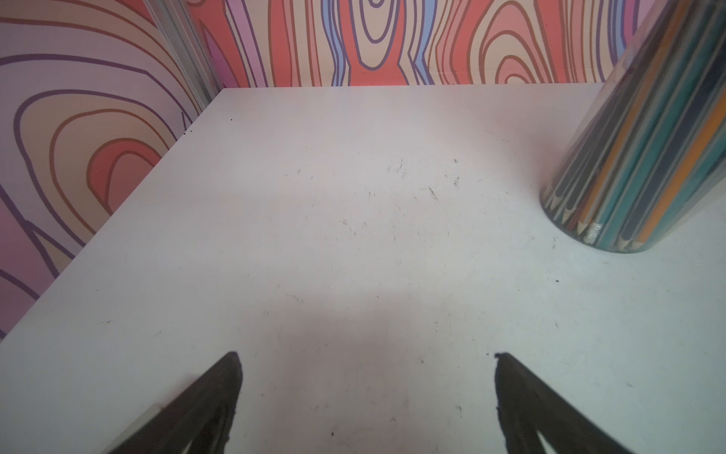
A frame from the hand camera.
**Question:** What's the depth of the spot at 334,235 in this frame? Give it in m.
**Answer:** 0.217 m.

**Question:** What's the distance from my viewpoint to the spot at 405,314? Give it in m.
**Answer:** 0.173 m.

**Question:** What is the depth separation between the spot at 561,311 and the spot at 509,211, the farther of the two? Give it in m.
**Answer:** 0.053 m.

**Question:** What's the camera depth reading for the spot at 344,67? Give it in m.
**Answer:** 0.387 m.

**Question:** Tell me the distance from the viewpoint to the spot at 447,321. Give it in m.
**Answer:** 0.169 m.

**Question:** So how far away from us is the spot at 442,90 in this picture? Give it in m.
**Answer:** 0.362 m.

**Question:** Next, the distance between the spot at 344,67 and the spot at 334,235. Give it in m.
**Answer:** 0.289 m.

